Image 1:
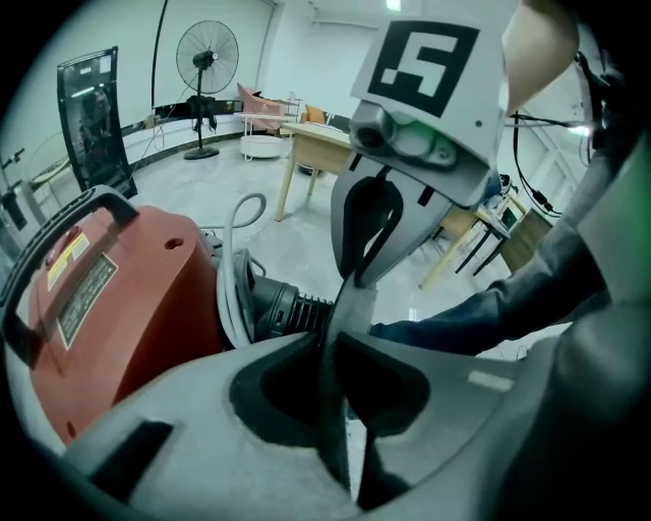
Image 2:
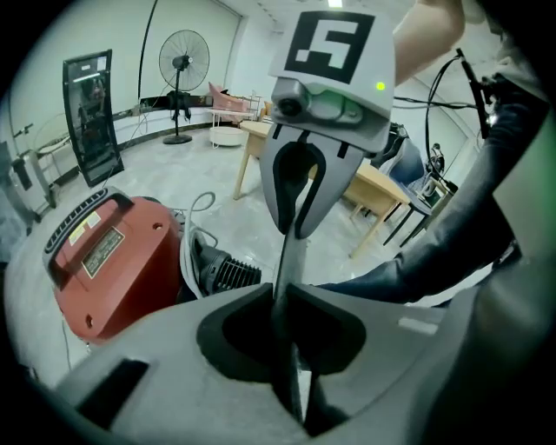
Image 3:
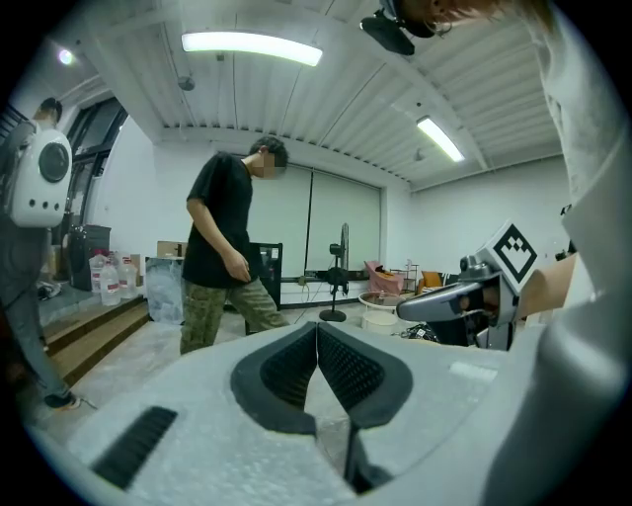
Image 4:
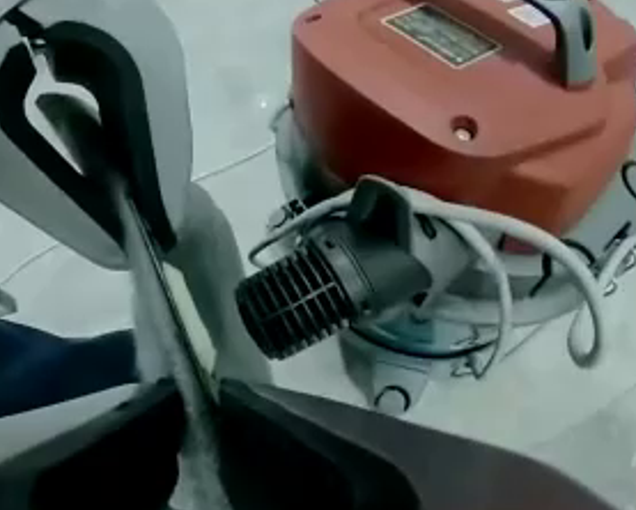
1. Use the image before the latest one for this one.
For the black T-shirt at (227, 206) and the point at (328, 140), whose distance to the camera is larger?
the point at (328, 140)
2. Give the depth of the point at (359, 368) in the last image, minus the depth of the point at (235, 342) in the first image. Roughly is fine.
45 cm
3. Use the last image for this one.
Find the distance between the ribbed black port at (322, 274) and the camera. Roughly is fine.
approx. 17 cm
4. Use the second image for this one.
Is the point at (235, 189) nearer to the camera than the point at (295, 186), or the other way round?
the point at (295, 186)
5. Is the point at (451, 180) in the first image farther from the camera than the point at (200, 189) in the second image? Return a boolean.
false
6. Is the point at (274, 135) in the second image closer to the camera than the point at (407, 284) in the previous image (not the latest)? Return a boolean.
true
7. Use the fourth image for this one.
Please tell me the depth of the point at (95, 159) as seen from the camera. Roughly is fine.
approx. 11 cm
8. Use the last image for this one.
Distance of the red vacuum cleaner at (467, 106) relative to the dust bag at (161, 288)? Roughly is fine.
approx. 15 cm
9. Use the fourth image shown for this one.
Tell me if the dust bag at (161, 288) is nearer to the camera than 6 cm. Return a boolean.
false
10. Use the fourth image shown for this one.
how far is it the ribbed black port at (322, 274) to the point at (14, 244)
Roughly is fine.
approx. 92 cm
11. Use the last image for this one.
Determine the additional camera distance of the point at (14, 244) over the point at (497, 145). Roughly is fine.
approx. 52 cm
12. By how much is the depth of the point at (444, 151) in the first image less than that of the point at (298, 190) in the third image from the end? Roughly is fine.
10 cm
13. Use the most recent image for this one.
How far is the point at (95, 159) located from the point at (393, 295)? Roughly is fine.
approx. 15 cm
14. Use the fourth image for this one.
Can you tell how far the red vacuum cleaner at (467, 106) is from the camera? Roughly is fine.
approx. 16 cm
